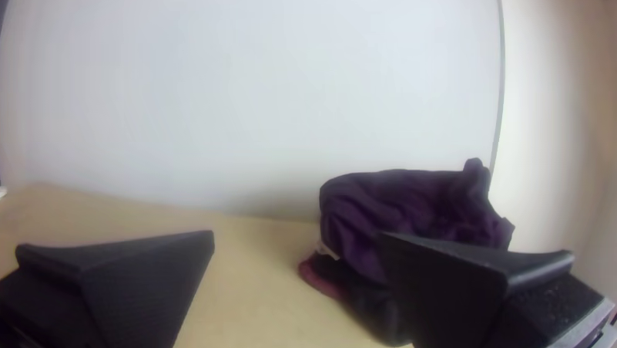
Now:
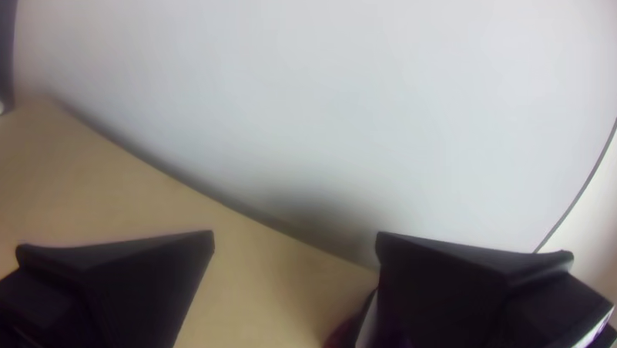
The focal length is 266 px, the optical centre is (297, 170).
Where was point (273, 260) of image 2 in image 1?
[246, 231]
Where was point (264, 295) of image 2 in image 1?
[241, 249]
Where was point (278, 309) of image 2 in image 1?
[254, 256]
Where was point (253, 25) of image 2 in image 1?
[190, 79]
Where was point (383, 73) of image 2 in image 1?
[283, 78]
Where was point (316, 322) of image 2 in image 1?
[290, 259]
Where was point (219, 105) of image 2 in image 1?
[182, 144]
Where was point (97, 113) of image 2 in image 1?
[89, 188]
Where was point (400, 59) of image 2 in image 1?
[290, 63]
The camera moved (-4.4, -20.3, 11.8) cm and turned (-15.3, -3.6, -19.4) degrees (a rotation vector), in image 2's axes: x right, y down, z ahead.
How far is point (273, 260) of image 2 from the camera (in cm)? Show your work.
Match in image 1: (246, 231)
Lens distortion: small
Corrected for the turn = (246, 231) rotated by (15.3, 3.6, 19.4) degrees = (259, 143)
Disparity in y = 143 - 260 = -117 px
Pixels from centre = 143 - 170 = -27 px
Depth = (focal length × move down - pixels from centre × move ahead) / disparity = (266 × (-20.3) - (-27) × 11.8) / (-117) = (-5399.8 - (-318.6)) / (-117) = -5081.2 / (-117) = 43.4 cm
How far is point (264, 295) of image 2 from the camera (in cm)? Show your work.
Match in image 1: (241, 249)
Lens distortion: too large to triangulate
Depth ≈ 36.3 cm
